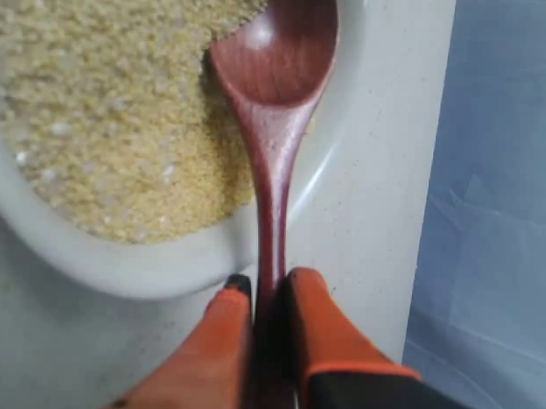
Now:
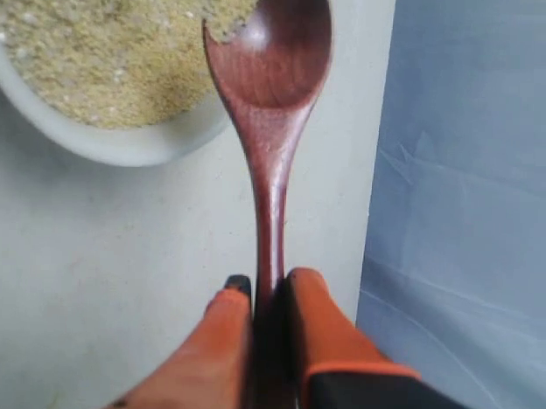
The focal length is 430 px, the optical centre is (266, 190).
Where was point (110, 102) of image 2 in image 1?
[160, 211]
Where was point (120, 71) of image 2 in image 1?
[170, 168]
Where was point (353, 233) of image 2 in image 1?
[402, 289]
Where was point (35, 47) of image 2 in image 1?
[67, 166]
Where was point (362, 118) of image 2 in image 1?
[413, 167]
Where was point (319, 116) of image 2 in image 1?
[371, 171]
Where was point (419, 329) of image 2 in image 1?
[473, 387]
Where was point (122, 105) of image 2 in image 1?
[174, 211]
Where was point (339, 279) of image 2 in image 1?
[388, 339]
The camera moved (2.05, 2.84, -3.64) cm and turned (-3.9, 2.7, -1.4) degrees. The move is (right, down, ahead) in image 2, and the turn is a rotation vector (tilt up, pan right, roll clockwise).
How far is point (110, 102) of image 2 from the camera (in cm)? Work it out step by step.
Same point in image 1: (160, 211)
Lens distortion: small
With the camera's turn undone = (160, 211) rotated by (3.9, -2.7, 1.4) degrees = (138, 179)
Shift in y = 179 - 102 = 77 px
Pixels from centre = 179 - 190 = -11 px
Depth = (focal length * move down - pixels from centre * move ahead) / shift = (430 * 2.84 - (-11) * (-3.64)) / 77 = (1221.2 - 40.04) / 77 = 1181.16 / 77 = 15.3 cm
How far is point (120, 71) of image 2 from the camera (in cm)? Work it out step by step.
Same point in image 1: (170, 168)
Lens distortion: small
With the camera's turn undone = (170, 168) rotated by (3.9, -2.7, 1.4) degrees = (149, 135)
Shift in y = 135 - 71 = 64 px
Pixels from centre = 135 - 190 = -55 px
Depth = (focal length * move down - pixels from centre * move ahead) / shift = (430 * 2.84 - (-55) * (-3.64)) / 64 = (1221.2 - 200.2) / 64 = 1021 / 64 = 16.0 cm
